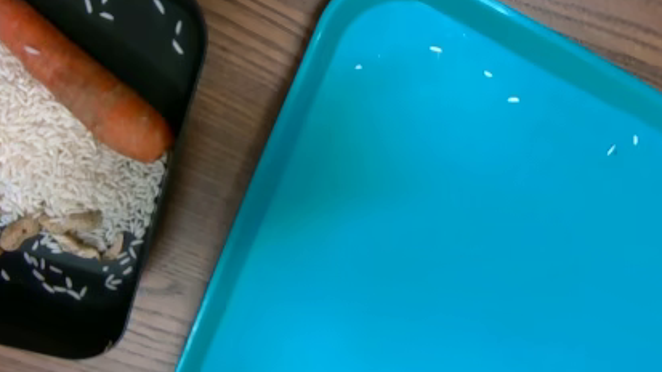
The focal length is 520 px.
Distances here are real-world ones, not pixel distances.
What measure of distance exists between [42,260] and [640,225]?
34.5 cm

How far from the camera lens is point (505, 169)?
29.3 centimetres

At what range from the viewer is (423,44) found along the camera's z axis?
0.273 metres

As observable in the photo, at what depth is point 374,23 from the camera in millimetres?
270

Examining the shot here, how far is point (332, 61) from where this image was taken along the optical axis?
0.273 m

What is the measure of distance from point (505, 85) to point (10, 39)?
0.770 ft

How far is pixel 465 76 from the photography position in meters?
0.278

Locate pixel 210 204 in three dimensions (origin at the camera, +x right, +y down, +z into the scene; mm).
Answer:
(-64, 11, 288)

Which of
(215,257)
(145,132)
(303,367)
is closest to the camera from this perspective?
(145,132)

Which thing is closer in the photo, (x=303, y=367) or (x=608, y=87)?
(x=608, y=87)

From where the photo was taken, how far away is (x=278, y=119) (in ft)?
0.877

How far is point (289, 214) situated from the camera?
0.292 metres

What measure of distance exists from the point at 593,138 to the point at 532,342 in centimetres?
13.5

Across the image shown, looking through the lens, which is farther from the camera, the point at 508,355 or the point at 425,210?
the point at 508,355

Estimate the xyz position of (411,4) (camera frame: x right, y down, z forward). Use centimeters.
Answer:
(4.1, -9.1, 26.8)

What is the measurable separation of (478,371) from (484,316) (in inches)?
1.60

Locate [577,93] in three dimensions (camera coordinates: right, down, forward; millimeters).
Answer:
(138, -52, 284)

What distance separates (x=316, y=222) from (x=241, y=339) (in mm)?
85

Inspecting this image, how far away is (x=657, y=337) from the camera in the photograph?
32.9 cm

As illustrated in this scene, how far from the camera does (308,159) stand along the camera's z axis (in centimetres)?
28.5

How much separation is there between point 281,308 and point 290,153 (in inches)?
3.65

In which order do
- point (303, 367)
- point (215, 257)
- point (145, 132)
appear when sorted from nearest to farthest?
point (145, 132) → point (215, 257) → point (303, 367)

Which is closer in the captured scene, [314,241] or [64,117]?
[64,117]
